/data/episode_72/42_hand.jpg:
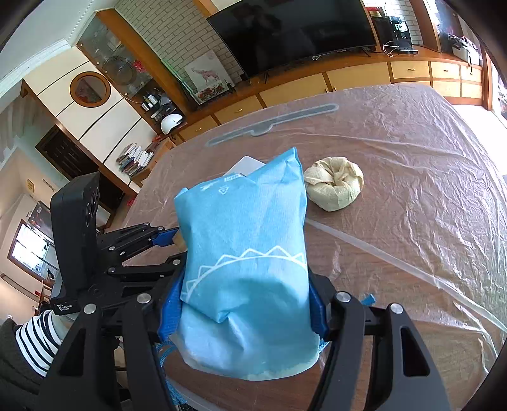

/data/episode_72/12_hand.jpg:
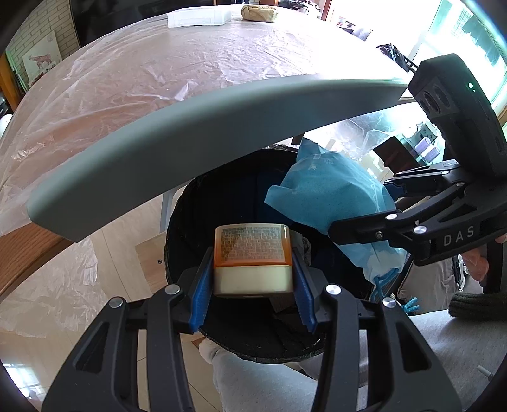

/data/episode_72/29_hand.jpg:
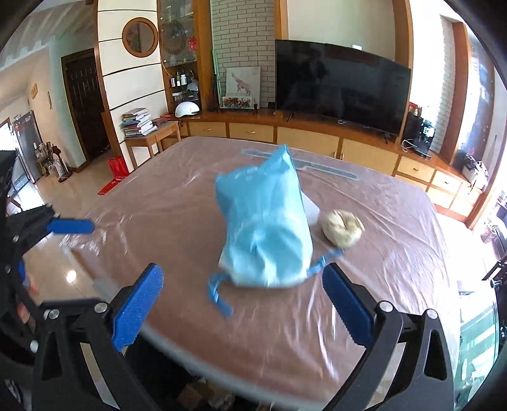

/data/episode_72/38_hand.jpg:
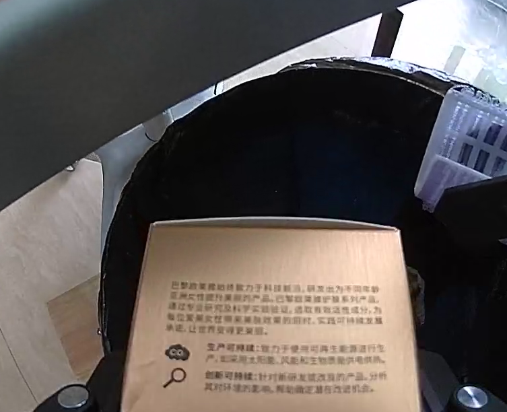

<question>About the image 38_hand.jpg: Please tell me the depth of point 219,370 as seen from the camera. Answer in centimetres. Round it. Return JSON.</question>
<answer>{"result_cm": 7}</answer>
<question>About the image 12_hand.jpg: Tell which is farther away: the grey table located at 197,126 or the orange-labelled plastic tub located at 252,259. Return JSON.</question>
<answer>{"result": "orange-labelled plastic tub"}</answer>
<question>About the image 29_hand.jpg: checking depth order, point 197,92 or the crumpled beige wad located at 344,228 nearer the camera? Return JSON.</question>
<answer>{"result": "crumpled beige wad located at 344,228"}</answer>
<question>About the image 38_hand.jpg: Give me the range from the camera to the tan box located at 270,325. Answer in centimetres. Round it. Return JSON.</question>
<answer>{"result_cm": 7}</answer>
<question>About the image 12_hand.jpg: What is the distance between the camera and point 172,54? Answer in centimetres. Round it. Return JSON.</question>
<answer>{"result_cm": 11}</answer>
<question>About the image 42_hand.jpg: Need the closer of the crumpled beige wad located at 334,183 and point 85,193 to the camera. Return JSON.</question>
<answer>{"result": "point 85,193"}</answer>
